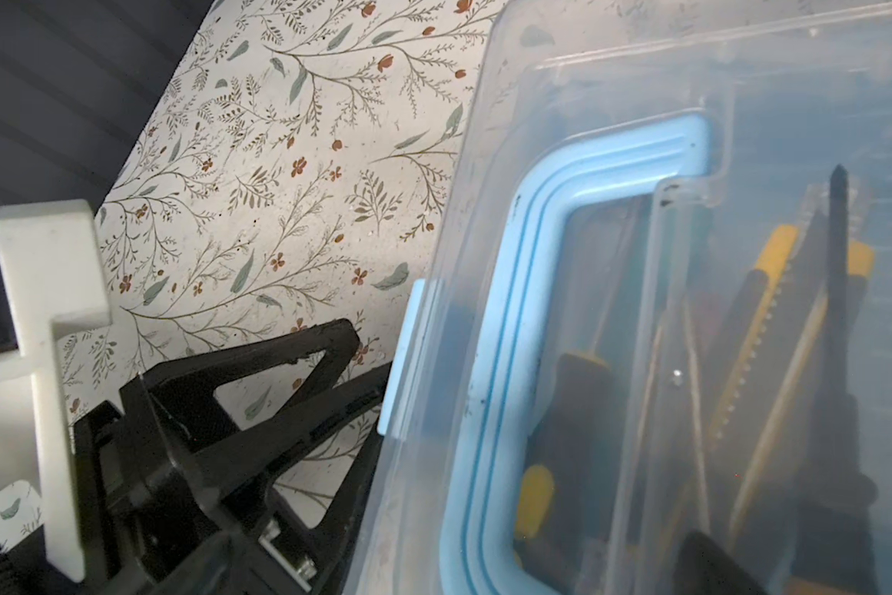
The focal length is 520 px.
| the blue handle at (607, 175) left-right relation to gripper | right |
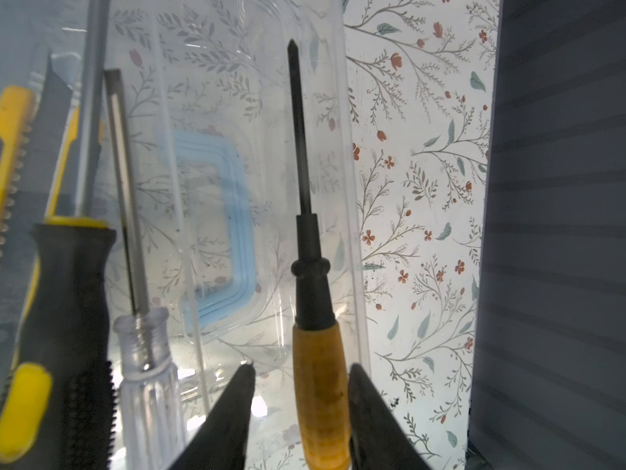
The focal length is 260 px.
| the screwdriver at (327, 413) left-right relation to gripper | right |
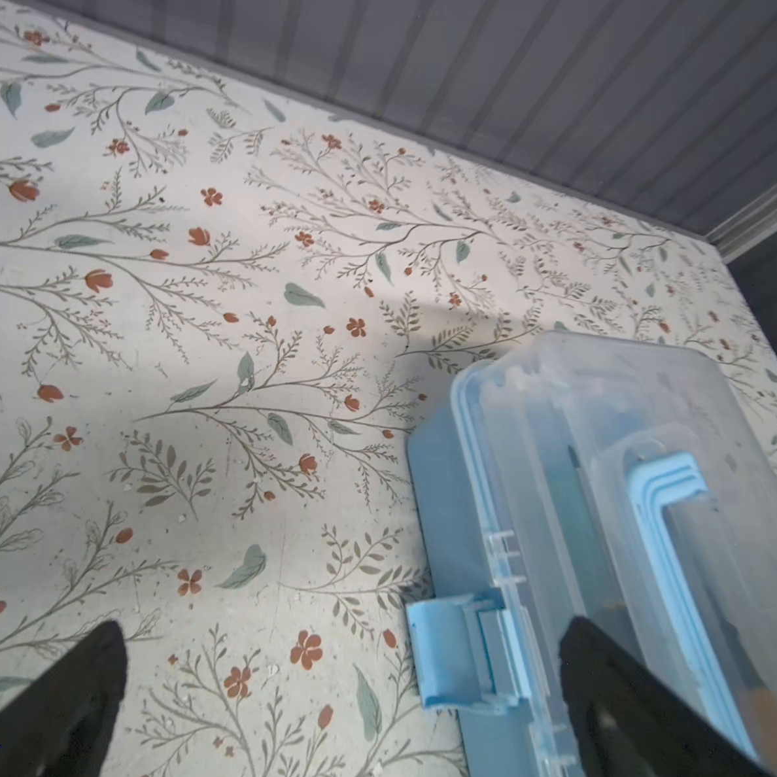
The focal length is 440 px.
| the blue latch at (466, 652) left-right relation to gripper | right |
